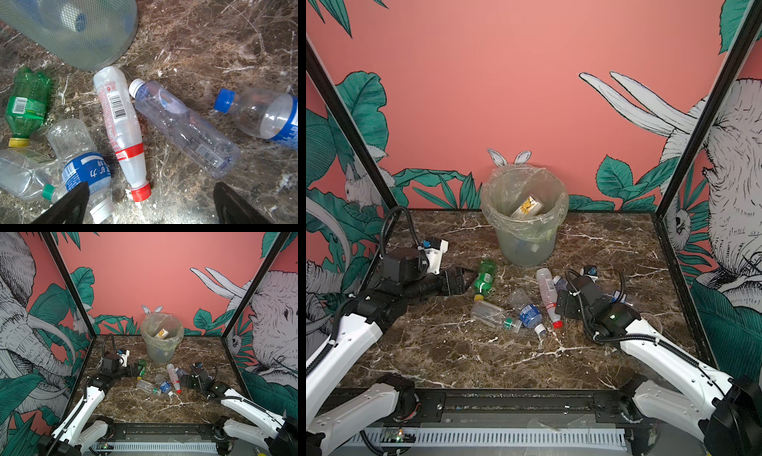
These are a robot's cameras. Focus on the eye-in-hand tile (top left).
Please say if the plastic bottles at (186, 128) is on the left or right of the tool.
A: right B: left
A
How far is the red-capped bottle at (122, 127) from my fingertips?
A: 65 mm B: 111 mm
B
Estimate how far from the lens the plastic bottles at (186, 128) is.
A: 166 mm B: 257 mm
A
